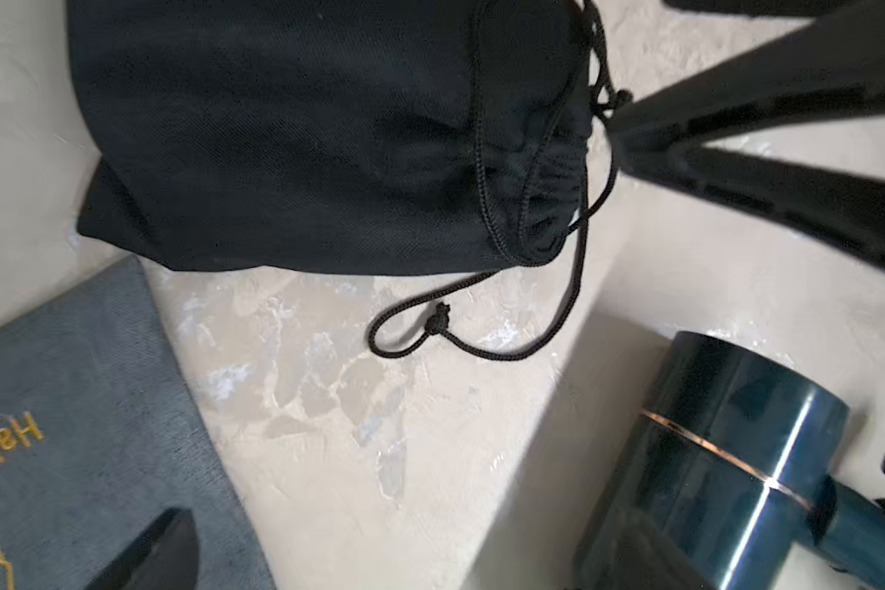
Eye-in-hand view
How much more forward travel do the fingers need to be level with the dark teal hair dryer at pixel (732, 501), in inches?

approx. 2.8 in

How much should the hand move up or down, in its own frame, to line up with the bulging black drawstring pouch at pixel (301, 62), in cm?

6.0 cm up

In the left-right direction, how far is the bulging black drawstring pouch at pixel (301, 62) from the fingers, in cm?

3.7 cm left

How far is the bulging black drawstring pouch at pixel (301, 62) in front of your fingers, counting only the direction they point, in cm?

approx. 12.8 cm

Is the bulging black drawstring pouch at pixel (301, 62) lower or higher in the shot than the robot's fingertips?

higher

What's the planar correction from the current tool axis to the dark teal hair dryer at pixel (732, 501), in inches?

4.8 in right, 3.1 in down

